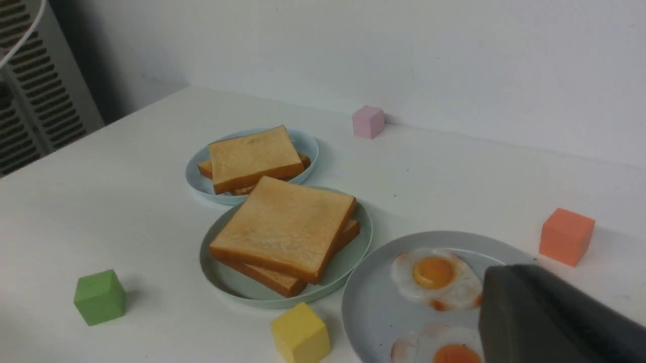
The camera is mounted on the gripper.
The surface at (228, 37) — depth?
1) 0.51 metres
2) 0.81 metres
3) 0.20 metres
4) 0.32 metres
2
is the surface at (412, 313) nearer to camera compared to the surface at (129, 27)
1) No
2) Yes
2
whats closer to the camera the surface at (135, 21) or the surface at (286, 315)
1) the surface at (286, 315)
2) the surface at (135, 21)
1
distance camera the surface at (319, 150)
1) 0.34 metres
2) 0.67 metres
2
